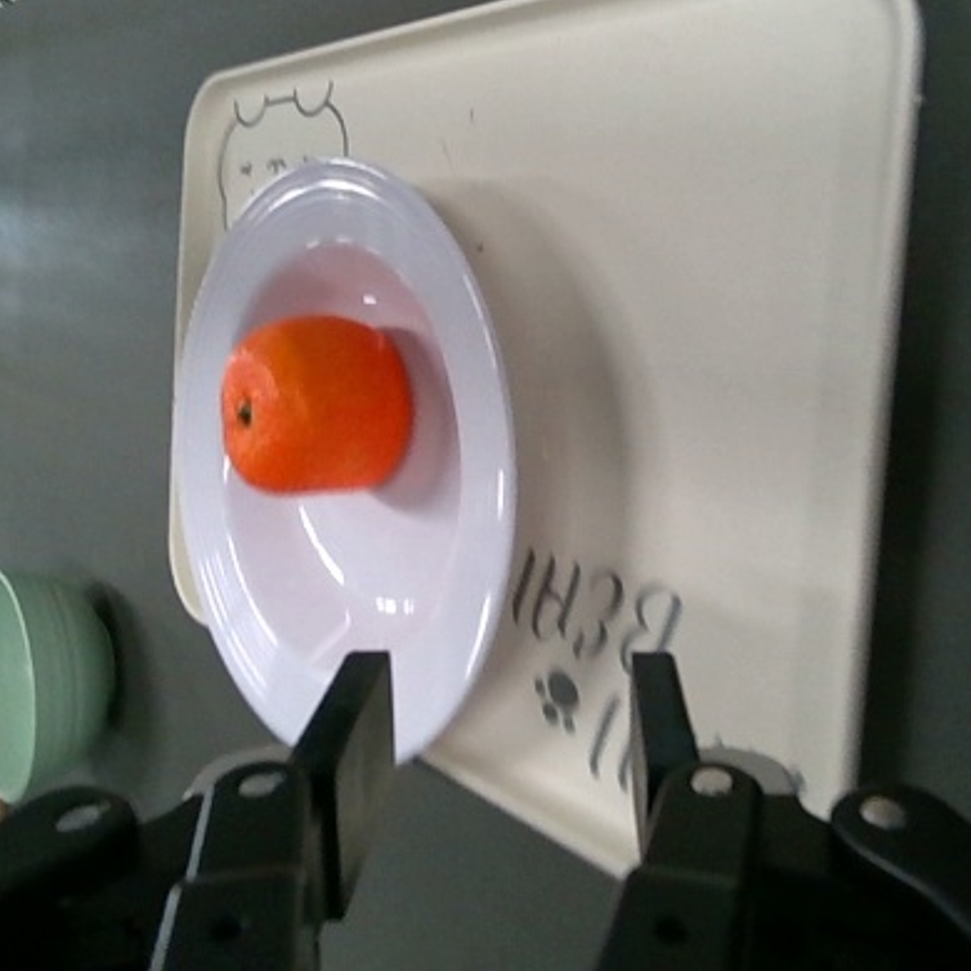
**Question:** Say how far the orange at [312, 387] is from the plate at [397, 568]. Use cm. Leave out the unit.
**Answer:** 8.4

**Question:** Find the true width of the orange. Use cm. Leave out the unit.
**Answer:** 6.6

